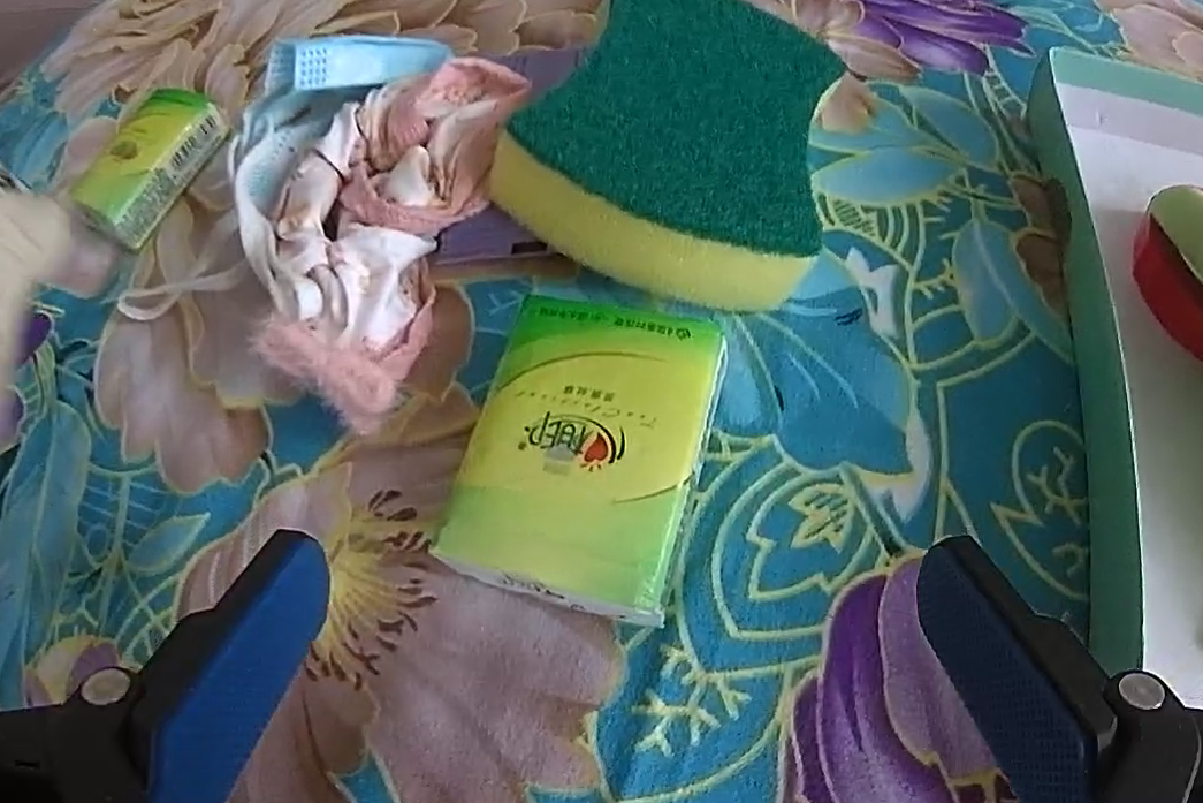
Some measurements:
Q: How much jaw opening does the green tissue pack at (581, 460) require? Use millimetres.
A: Looks like 46 mm.
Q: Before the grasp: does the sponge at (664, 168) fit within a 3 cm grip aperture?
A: no
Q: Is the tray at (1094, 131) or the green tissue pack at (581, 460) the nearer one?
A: The nearer one is the green tissue pack.
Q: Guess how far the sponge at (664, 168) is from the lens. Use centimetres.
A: The camera is 15.3 cm from the sponge at (664, 168).
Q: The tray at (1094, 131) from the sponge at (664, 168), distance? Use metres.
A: Close to 0.165 m.
